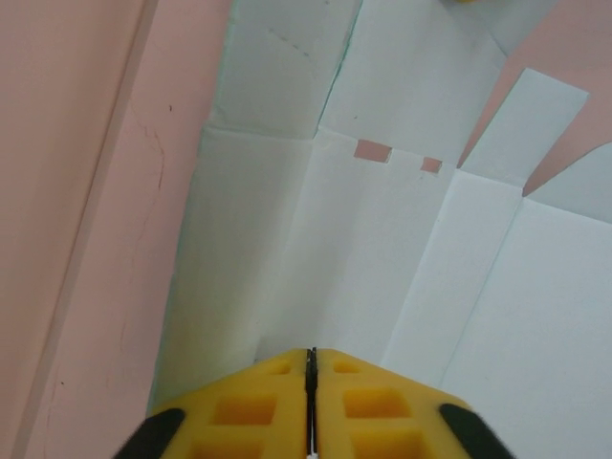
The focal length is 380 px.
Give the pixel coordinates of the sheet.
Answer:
(382,249)

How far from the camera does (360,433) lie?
0.058 meters

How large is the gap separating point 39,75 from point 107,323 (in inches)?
8.97

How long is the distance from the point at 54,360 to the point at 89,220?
13.4cm

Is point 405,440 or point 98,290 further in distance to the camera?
point 98,290

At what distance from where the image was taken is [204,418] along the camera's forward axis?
6.1 cm

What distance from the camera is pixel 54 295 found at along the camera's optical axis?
365 mm

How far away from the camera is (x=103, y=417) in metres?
0.318

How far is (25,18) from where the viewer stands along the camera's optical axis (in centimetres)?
31.2

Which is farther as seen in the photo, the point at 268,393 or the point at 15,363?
the point at 15,363

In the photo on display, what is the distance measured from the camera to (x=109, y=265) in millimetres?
345

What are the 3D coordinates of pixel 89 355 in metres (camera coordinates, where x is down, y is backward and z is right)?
(0.113, -0.334, -0.195)

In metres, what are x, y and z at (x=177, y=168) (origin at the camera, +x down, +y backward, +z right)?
(-0.054, -0.340, -0.117)

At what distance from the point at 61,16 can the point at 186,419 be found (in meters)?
0.409

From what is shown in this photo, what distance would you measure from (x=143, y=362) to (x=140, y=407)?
3.6 centimetres

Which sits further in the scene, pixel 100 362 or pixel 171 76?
pixel 171 76

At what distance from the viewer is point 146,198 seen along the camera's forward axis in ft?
1.131

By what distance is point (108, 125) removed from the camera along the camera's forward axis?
383 mm
